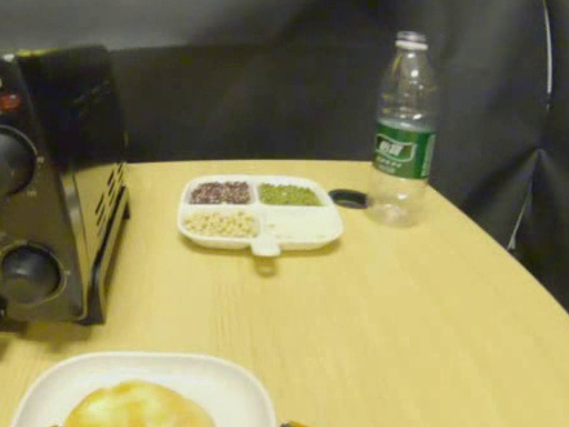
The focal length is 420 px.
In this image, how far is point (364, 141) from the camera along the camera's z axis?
718 mm

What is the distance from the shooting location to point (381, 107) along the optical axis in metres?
0.405

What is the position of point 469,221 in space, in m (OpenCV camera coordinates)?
(0.228, 0.002, 0.472)

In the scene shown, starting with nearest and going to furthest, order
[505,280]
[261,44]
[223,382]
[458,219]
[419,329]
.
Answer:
[223,382] < [419,329] < [505,280] < [458,219] < [261,44]

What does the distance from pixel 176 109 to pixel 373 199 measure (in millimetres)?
359

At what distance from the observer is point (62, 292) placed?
0.221 metres

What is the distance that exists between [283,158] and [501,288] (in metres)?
0.444

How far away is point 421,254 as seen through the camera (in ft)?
1.281

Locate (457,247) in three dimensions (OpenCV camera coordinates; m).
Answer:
(0.186, 0.032, 0.412)

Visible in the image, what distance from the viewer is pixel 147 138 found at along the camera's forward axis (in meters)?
0.631

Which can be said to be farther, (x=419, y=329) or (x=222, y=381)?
(x=419, y=329)

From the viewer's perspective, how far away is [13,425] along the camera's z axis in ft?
0.516

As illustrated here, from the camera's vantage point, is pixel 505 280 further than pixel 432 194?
No

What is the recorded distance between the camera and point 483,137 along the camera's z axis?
0.744 meters

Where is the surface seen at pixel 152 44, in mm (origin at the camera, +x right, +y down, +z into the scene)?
(-179, -302, 566)

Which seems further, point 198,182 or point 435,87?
point 198,182

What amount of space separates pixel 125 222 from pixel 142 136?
0.937 feet

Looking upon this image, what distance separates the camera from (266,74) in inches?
24.87

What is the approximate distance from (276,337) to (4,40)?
0.617m

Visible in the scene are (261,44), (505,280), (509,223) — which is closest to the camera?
(505,280)

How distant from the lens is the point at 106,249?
0.963 feet

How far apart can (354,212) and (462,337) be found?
0.218 meters

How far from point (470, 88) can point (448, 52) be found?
8.5 centimetres
